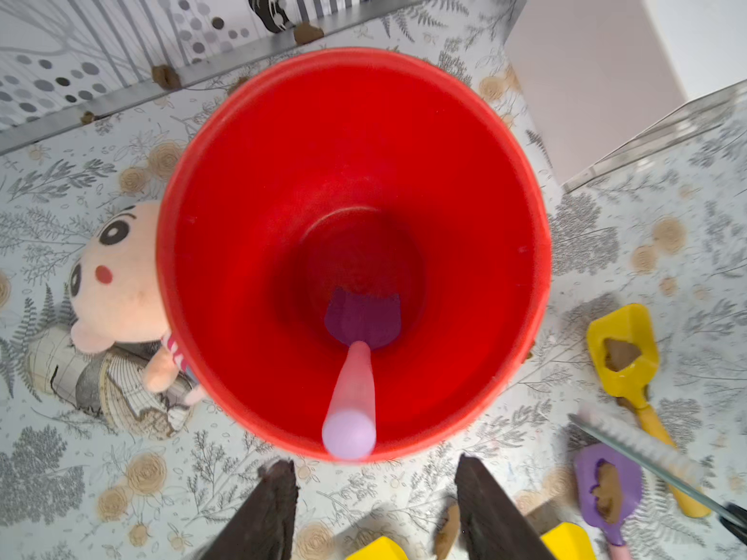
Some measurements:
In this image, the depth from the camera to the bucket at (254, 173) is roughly twenty-one centimetres.
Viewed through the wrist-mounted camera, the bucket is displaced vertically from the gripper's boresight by six centimetres up.
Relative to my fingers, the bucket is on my left.
